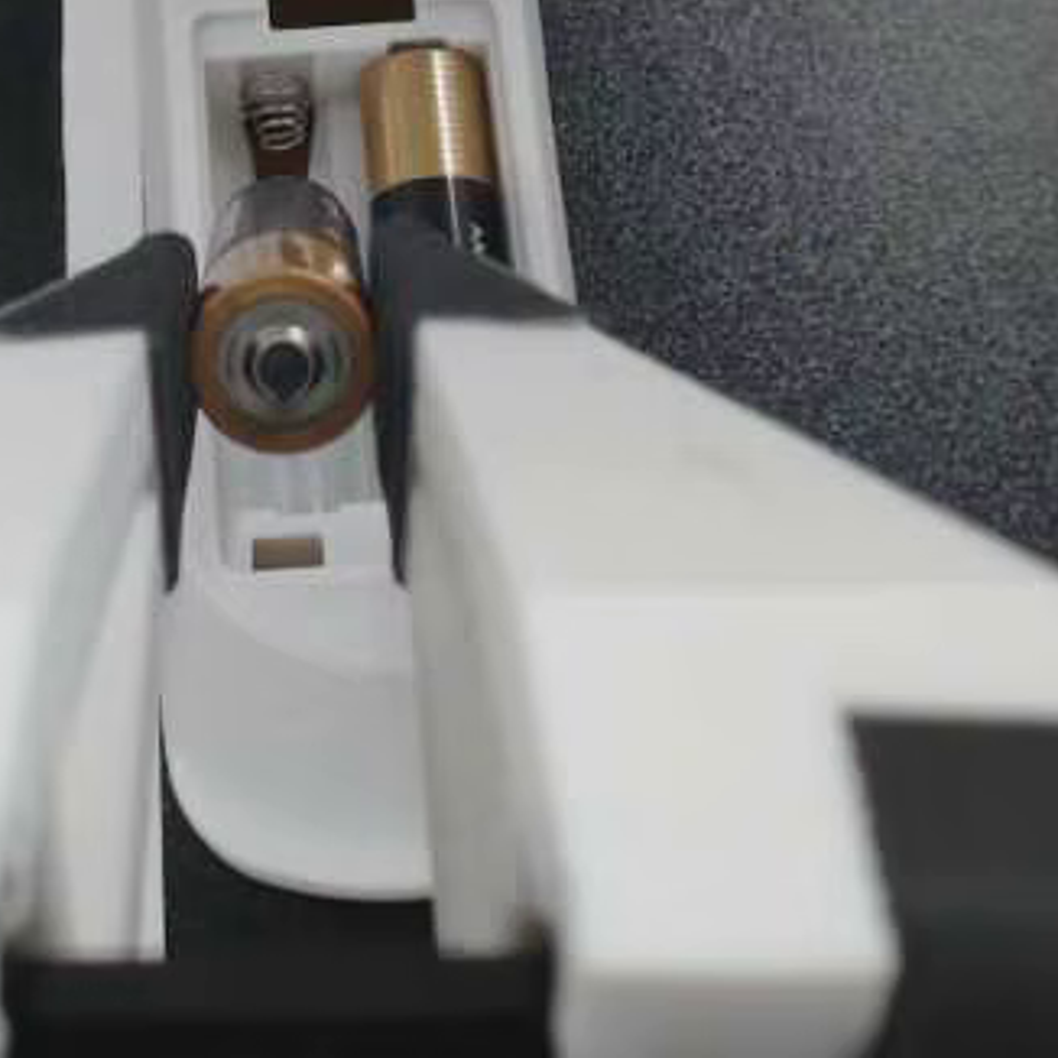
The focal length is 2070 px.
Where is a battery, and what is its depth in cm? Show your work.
Position in the image: (426, 115)
Edge pixels: (368, 163), (494, 147)
Apparent size = √((494 - 368)² + (163 - 147)²) = 127 px
Physical size ≈ 1.3 cm
Depth = focal length · physical size / apparent size = 2070 · 1.3 / 127 = 21.2 cm
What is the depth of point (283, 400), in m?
0.13
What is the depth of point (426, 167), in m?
0.22
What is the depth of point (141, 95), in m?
0.23
